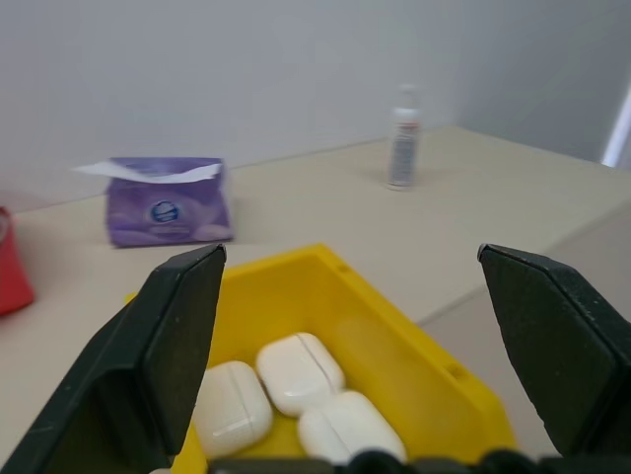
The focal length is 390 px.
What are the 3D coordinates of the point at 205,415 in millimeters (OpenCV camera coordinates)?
(-56, 89, 196)

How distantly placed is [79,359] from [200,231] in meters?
0.324

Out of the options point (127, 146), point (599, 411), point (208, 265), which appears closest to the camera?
point (599, 411)

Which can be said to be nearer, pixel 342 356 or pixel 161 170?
pixel 342 356

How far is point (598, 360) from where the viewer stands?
0.201 feet

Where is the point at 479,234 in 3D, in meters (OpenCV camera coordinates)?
(0.177, -0.006, 0.420)

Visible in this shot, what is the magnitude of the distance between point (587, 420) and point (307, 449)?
0.485ft

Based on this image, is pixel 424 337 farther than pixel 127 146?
No

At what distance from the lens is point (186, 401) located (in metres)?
0.073

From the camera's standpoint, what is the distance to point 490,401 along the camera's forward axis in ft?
0.476

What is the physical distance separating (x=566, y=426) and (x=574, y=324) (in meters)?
0.019

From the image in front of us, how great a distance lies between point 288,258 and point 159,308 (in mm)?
171

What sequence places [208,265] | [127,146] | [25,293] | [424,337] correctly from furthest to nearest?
[127,146], [25,293], [424,337], [208,265]

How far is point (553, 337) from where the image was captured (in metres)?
0.073

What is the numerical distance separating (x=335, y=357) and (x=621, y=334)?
192mm

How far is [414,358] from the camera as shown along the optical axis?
0.173 m

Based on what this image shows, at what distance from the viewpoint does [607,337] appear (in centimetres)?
6.1

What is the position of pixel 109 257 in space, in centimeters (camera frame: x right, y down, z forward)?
(-19.4, 1.6, 36.1)

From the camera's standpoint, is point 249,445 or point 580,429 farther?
point 249,445

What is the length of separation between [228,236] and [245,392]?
0.200 meters

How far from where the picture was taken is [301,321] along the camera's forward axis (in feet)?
0.826

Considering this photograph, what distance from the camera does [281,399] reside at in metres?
0.209

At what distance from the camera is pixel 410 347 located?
0.571 feet
